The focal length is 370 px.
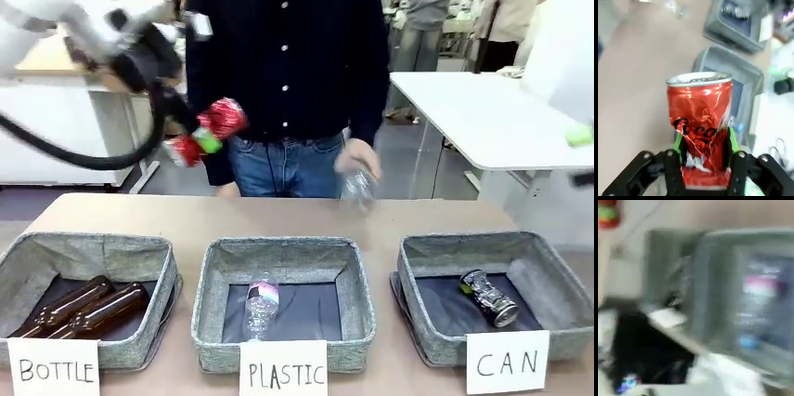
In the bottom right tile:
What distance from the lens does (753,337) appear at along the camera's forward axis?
0.670 metres

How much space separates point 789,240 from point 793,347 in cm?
17.5

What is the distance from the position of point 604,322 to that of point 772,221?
5.048 feet

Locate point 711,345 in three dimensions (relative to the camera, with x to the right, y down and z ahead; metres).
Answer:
(0.029, 0.092, 0.705)

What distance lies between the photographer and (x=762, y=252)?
68.3 centimetres

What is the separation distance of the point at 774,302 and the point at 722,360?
5.35 inches

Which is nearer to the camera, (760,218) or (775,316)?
(775,316)

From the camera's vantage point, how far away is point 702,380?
1068 millimetres

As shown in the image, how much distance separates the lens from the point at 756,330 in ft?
2.200

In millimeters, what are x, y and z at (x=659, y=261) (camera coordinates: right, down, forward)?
(-100, -99, 992)

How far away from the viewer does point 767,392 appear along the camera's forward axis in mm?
638

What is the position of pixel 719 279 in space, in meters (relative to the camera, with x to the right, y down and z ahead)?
(0.045, -0.036, 0.721)

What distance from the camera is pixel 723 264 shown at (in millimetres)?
718

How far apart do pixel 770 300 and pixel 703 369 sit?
49.3cm

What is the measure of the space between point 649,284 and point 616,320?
4.128 feet

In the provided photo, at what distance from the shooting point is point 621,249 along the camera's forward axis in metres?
2.316

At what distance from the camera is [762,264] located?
2.235 ft

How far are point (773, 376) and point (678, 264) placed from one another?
0.502 m

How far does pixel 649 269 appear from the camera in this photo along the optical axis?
3.247 feet
